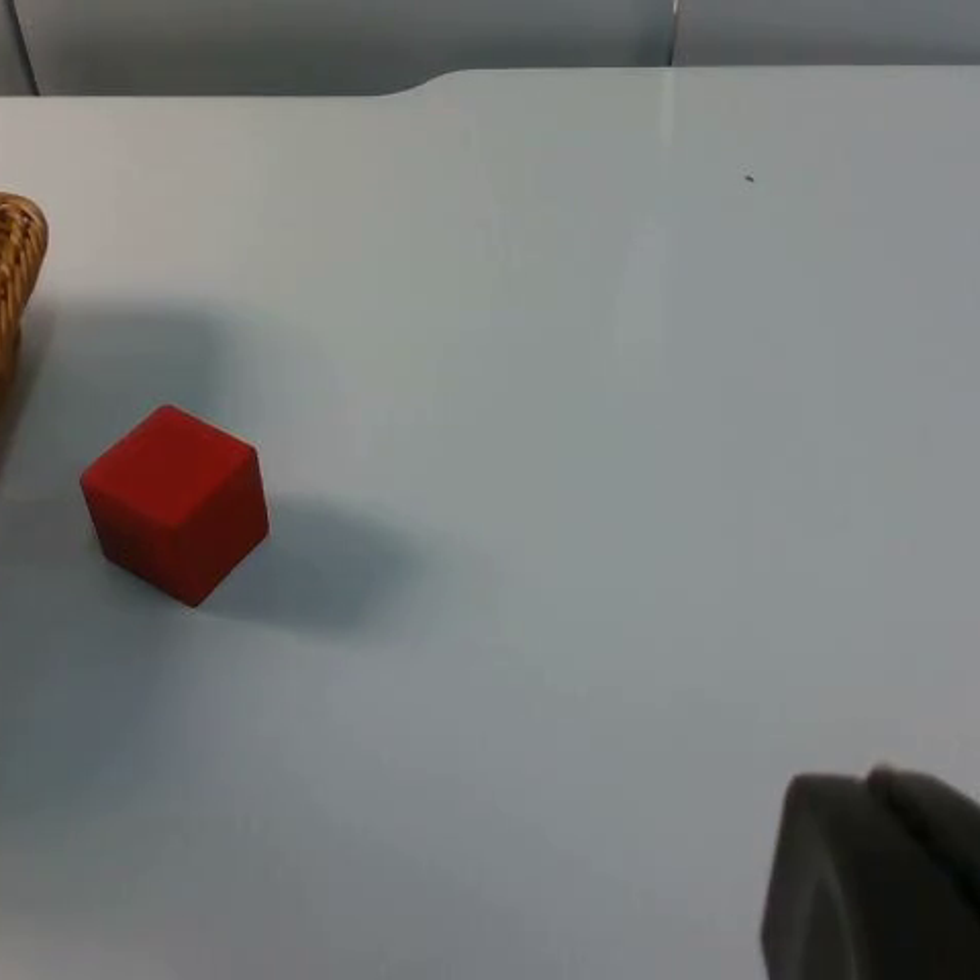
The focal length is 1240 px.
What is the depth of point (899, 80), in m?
0.74
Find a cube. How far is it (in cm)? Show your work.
Pixel: (174, 505)
Opposite edges: (119, 441), (240, 563)
Apparent size = sqrt((240 - 119)^2 + (563 - 441)^2) = 172 px
Actual size: about 6.8 cm
Distance = focal length * actual size / apparent size = 1240 * 6.8 / 172 = 49.0 cm
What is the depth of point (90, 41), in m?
0.80
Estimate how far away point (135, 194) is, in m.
0.69
